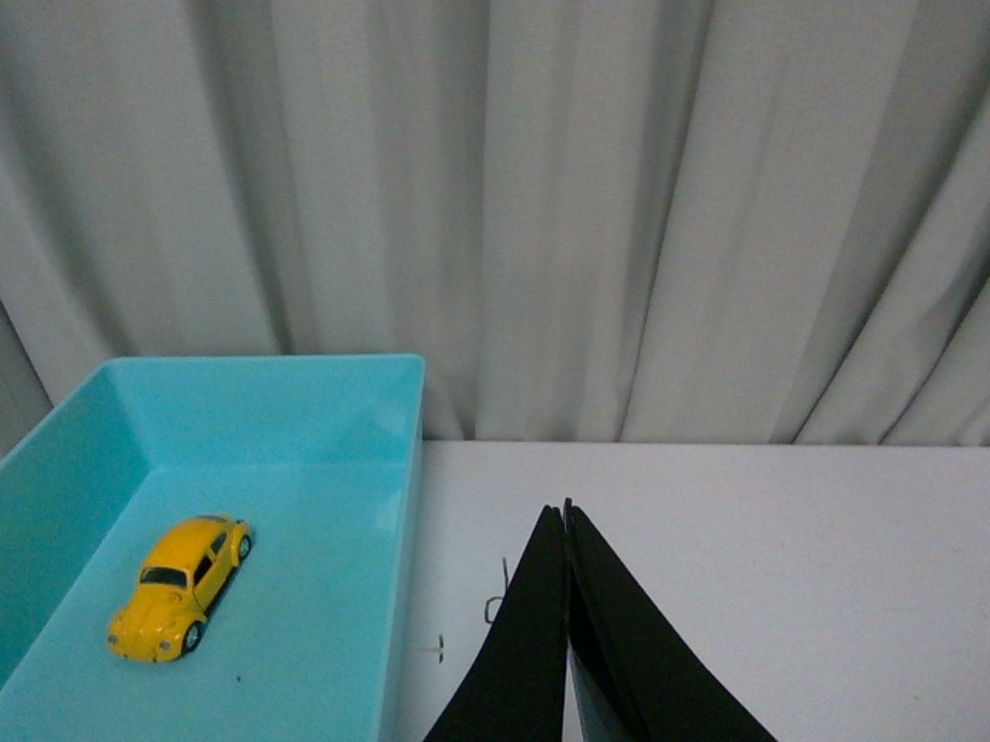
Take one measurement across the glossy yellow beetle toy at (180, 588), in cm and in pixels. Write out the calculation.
Actual span ~ 4.9 cm
Edges: (141, 566), (212, 606)
Span in the image = sqrt((212 - 141)**2 + (606 - 566)**2) = 81 px
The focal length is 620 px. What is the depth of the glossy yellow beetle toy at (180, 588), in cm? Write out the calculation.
Depth = focal length * actual span / span in the image = 620 * 4.9 / 81 = 37.5 cm
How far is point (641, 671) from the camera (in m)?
0.07
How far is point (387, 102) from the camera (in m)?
0.38
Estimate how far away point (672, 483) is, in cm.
50.4
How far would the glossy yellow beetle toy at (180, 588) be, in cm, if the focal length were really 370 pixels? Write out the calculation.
Depth = focal length * actual span / span in the image = 370 * 4.9 / 81 = 22.4 cm
